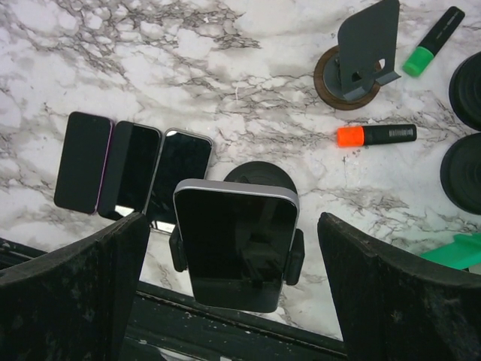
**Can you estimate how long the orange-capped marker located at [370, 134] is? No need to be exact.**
11 centimeters

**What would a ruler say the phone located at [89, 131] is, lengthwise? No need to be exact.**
14 centimeters

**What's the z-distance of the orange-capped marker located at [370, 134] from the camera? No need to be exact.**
40 centimeters

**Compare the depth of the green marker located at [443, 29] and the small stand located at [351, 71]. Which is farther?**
the green marker

